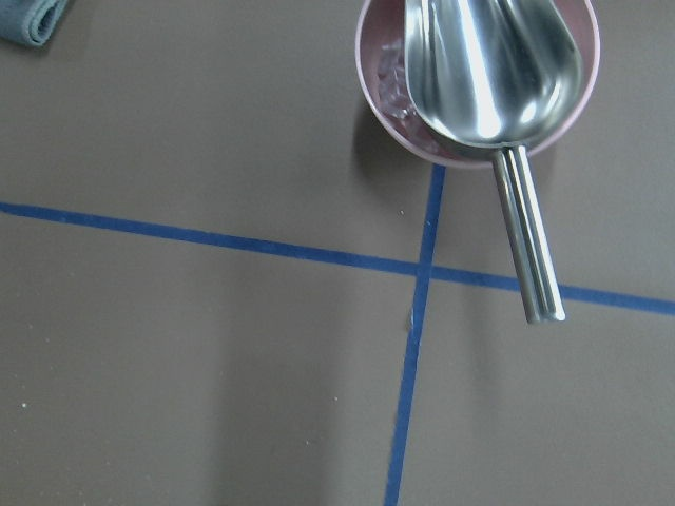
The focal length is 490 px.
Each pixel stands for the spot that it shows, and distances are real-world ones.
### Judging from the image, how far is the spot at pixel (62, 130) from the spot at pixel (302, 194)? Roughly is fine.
20 cm.

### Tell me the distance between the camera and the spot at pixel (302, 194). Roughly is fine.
38 cm.

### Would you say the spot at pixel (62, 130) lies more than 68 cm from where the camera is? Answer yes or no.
No.

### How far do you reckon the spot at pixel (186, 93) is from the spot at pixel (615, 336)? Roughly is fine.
37 cm.

